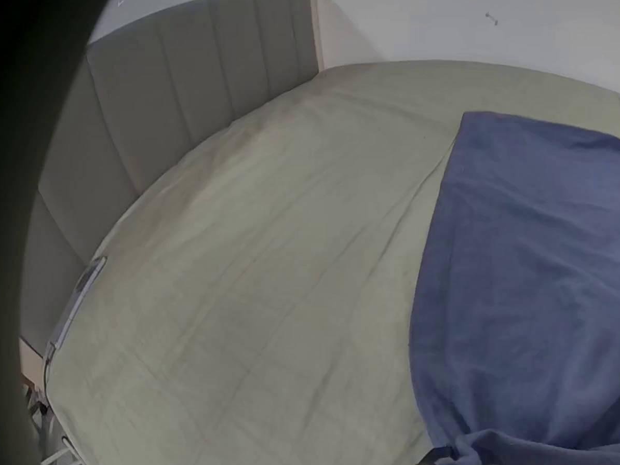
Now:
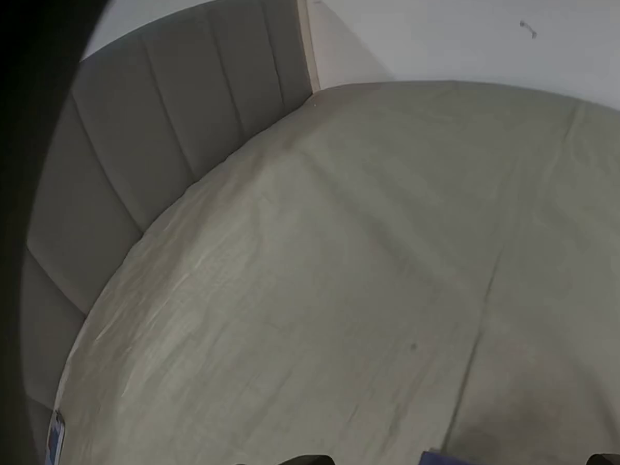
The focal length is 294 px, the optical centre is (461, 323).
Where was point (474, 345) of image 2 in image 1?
[461, 136]
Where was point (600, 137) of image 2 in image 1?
[542, 87]
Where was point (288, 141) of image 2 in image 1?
[317, 91]
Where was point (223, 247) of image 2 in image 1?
[291, 127]
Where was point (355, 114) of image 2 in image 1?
[366, 78]
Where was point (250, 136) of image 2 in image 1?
[277, 95]
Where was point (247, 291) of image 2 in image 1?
[320, 134]
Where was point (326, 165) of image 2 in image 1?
[357, 96]
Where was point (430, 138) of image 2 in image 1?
[424, 84]
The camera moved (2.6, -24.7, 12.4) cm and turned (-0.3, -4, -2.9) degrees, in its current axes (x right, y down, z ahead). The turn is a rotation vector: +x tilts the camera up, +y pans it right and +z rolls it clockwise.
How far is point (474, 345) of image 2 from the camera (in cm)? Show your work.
Same point in image 1: (461, 136)
Lens distortion: too large to triangulate
Depth: about 19.1 cm
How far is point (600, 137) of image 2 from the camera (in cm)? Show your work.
Same point in image 1: (542, 87)
Lens distortion: too large to triangulate
Depth: about 40.8 cm
